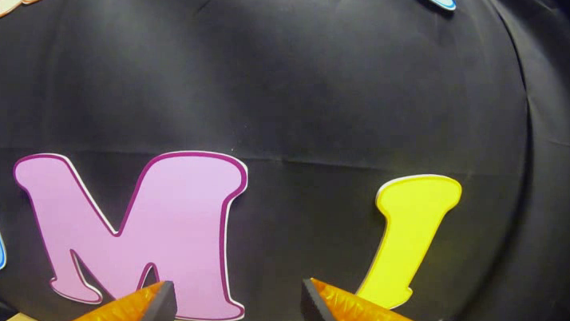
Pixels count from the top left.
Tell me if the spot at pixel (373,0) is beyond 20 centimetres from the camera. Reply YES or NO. YES
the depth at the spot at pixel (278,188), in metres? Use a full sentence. The spot at pixel (278,188) lies at roughly 0.293 metres from the camera.
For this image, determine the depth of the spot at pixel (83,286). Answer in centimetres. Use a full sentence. The camera is separated from the spot at pixel (83,286) by 26.6 centimetres.
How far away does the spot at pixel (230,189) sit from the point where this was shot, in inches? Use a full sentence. The estimated depth of the spot at pixel (230,189) from the camera is 11.1 inches.
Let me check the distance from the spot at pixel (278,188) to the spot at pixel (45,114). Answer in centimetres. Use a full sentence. Measured in 3D, the distance from the spot at pixel (278,188) to the spot at pixel (45,114) is 33.1 centimetres.
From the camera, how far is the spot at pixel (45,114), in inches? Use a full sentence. The spot at pixel (45,114) lies at roughly 8.8 inches from the camera.
